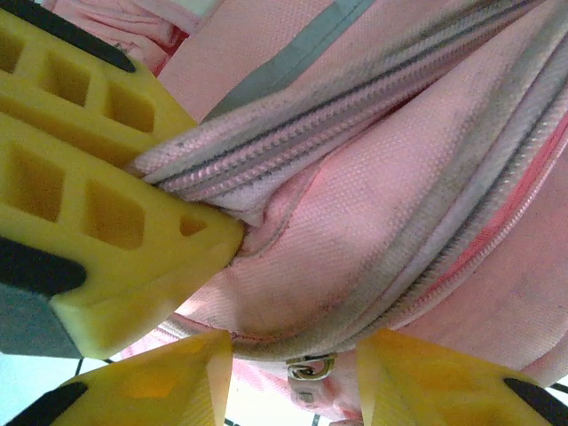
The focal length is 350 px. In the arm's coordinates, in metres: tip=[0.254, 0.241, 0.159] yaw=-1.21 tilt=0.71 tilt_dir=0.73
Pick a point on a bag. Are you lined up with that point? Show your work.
Bag: at (383, 139)
Going straight down, the gripper lands at: (291, 346)
Error right in the image ~ 0.028 m
Error up in the image ~ 0.042 m
Image right, in the arm's axes = (cos(yaw), sin(yaw)) = (cos(-1.21), sin(-1.21)) = (0.353, -0.936)
Image up, in the arm's axes = (-sin(yaw), cos(yaw)) = (0.936, 0.353)
Move = error right * image right + error up * image up = 0.028 * (0.353, -0.936) + 0.042 * (0.936, 0.353) = (0.049, -0.011) m
Goal = tip + move = (0.254, 0.241) + (0.049, -0.011) = (0.303, 0.230) m
Length of the move = sqrt(0.049**2 + (-0.011)**2) = 0.050 m
Lined up (within 0.02 m)? 0.050 >= 0.02, so no
